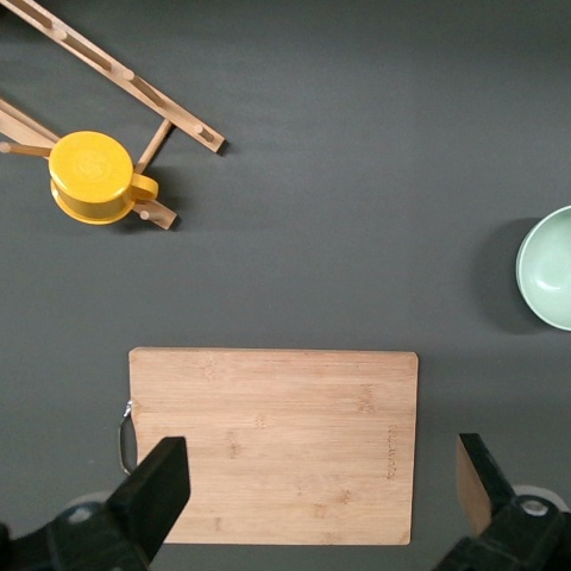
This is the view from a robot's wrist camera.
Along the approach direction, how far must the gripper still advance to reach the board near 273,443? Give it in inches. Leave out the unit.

14.3

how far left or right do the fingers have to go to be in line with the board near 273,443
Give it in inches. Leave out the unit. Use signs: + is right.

-3.3

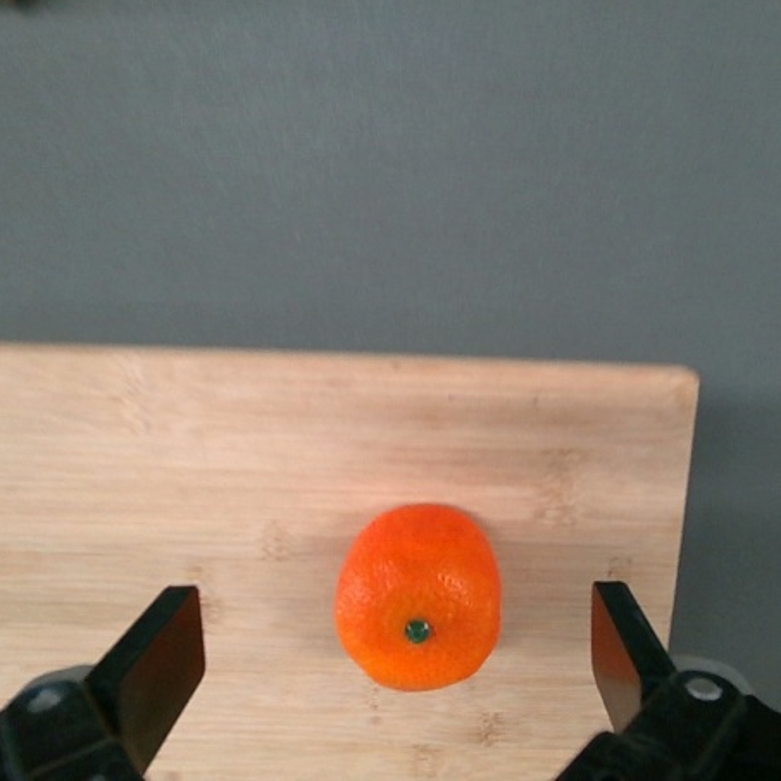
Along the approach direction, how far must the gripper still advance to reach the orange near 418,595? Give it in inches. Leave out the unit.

3.2

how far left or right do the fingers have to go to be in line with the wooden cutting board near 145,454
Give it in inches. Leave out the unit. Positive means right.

-4.6

